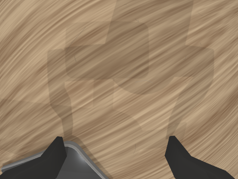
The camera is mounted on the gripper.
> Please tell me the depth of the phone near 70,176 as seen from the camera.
~10.0 cm.
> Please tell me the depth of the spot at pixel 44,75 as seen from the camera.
~8.9 cm.
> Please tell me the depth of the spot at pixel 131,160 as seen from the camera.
~10.9 cm.
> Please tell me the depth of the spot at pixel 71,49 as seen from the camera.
~8.7 cm.
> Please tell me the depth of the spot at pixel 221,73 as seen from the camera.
~9.8 cm.
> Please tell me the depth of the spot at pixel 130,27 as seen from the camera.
~8.7 cm.
